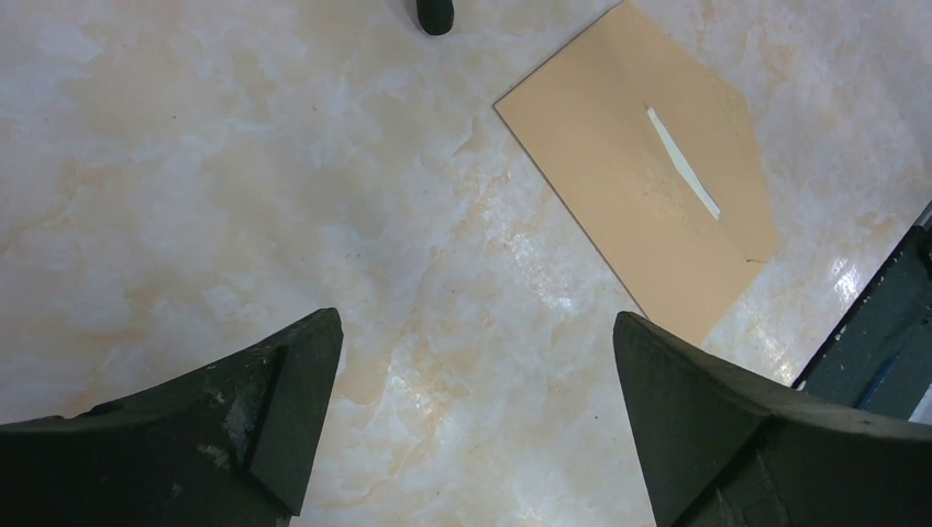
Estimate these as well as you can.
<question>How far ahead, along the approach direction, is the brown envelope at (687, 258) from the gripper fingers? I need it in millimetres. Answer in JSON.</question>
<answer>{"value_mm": 138}</answer>
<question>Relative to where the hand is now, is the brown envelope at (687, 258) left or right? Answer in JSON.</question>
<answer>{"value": "right"}</answer>
